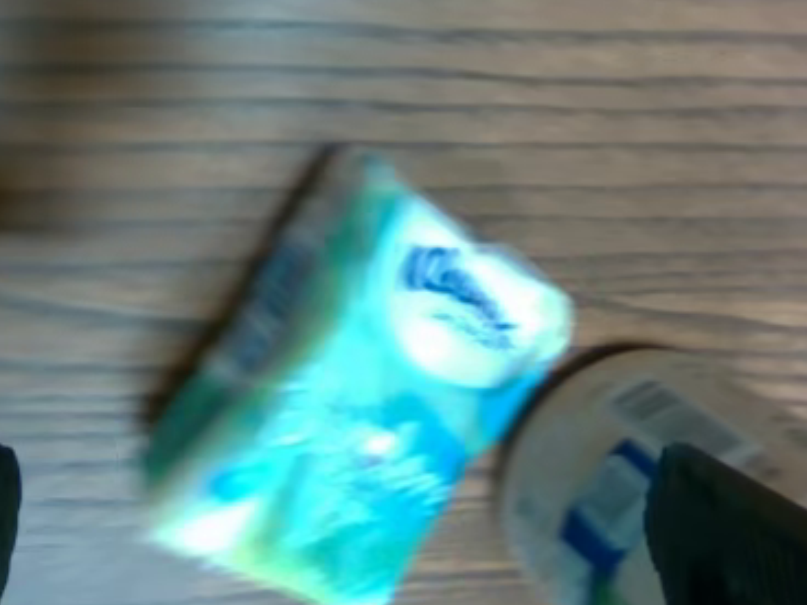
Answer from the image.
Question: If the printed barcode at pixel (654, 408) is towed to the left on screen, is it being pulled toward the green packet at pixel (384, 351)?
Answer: Yes

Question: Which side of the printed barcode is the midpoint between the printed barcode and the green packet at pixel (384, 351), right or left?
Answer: Left

